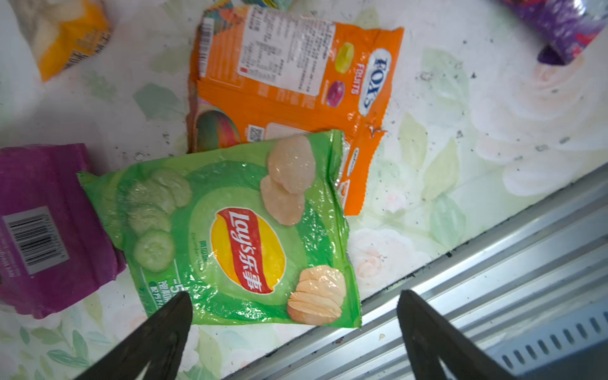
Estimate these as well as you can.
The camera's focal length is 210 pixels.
the purple crinkly plastic grape-sweet packet near (60, 259) left-right relation to gripper	Left.
Euclidean distance to the orange packet near (288, 74) from fingertips	136 millimeters.
the green chip bag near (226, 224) L/R of the gripper	Left.
